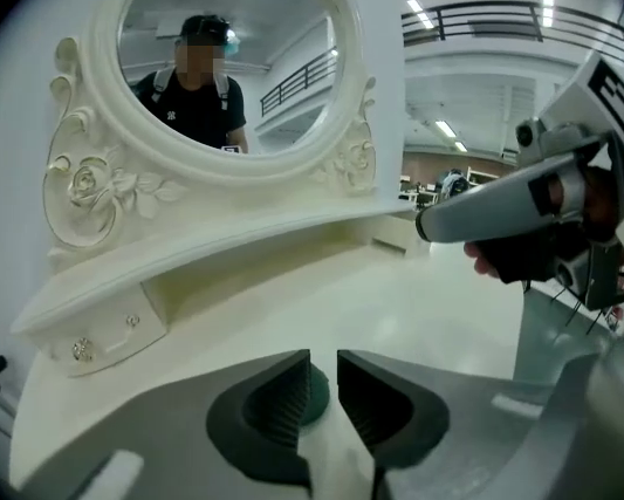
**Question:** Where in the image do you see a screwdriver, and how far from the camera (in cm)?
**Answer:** I can't see the screwdriver here.

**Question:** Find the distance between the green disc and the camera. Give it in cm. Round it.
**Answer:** 10cm

